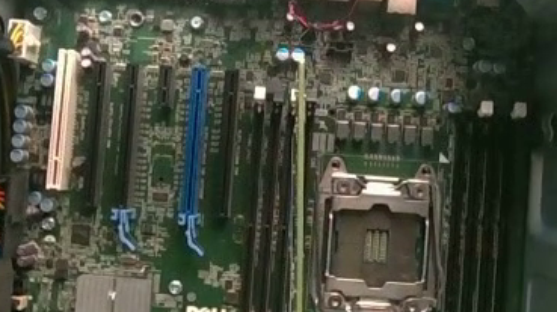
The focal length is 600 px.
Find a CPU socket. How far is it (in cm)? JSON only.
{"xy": [376, 220], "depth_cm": 36.3}
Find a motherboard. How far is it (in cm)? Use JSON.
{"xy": [267, 183], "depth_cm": 36.6}
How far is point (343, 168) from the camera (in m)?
0.366
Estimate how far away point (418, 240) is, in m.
0.363
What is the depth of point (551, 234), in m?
0.336
